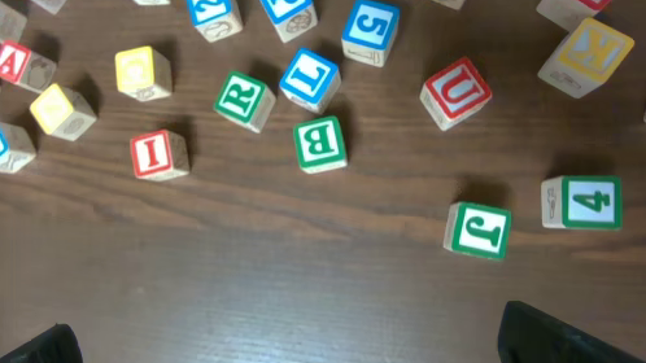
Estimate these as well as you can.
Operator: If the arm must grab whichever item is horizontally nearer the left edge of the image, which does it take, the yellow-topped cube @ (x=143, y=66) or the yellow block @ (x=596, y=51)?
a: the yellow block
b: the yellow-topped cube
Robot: b: the yellow-topped cube
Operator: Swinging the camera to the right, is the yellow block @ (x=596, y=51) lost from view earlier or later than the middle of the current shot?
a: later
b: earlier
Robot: a: later
